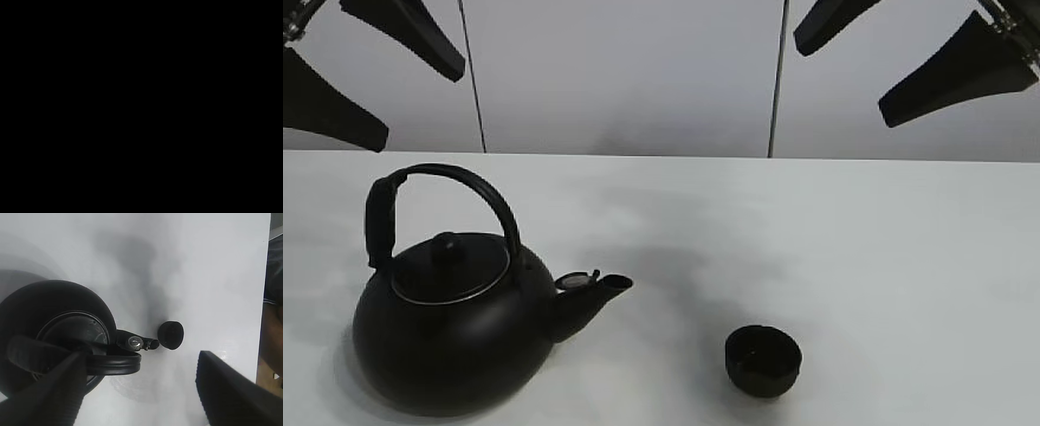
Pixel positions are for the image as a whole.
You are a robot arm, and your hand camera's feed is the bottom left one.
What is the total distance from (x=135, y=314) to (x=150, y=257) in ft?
0.289

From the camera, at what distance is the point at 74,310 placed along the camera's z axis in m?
0.201

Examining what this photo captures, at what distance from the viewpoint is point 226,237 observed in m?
0.525

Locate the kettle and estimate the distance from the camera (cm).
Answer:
(53, 333), 18.9 cm

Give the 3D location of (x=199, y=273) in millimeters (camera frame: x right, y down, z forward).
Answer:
(100, -85, 479)

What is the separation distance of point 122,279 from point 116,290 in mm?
18

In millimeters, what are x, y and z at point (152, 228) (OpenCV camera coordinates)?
(13, -136, 395)

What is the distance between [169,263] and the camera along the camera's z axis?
1.398 feet

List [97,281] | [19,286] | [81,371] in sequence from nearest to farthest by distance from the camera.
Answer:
[81,371]
[19,286]
[97,281]

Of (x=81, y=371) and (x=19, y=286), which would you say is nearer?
(x=81, y=371)

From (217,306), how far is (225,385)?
44.4 cm

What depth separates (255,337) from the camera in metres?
0.641

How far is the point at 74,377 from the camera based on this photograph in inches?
4.49

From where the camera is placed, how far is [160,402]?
1.442 feet

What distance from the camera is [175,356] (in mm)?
454

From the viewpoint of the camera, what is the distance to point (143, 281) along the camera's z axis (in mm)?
392

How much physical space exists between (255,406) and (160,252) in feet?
1.162

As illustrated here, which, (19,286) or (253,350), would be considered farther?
(253,350)
